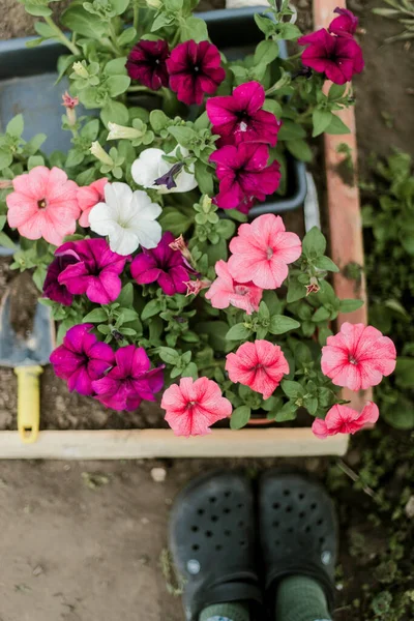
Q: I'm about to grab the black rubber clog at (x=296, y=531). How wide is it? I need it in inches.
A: 4
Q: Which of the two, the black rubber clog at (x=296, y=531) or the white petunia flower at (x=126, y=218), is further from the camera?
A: black rubber clog
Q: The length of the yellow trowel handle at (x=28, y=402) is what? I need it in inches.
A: 4
